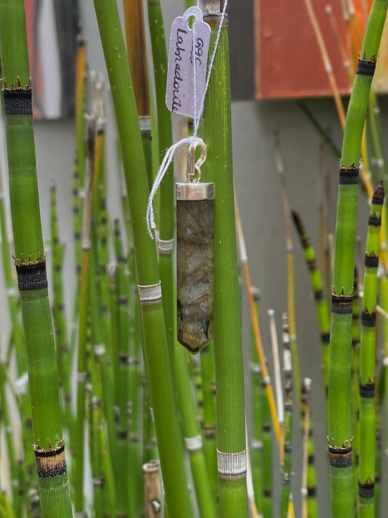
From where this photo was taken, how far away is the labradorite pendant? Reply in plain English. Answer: In this image, the depth of the labradorite pendant is roughly 197 mm.
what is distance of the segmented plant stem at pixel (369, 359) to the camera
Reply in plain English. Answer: By my estimate, the segmented plant stem at pixel (369, 359) is 259 mm from the camera.
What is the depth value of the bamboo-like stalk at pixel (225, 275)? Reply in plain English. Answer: Along the camera's viewing axis, the bamboo-like stalk at pixel (225, 275) is 197 mm out.
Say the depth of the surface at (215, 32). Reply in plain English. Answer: In this image, the depth of the surface at (215, 32) is roughly 189 mm.
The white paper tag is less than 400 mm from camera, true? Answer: Yep.
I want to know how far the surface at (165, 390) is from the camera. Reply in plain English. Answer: The estimated depth of the surface at (165, 390) from the camera is 213 mm.
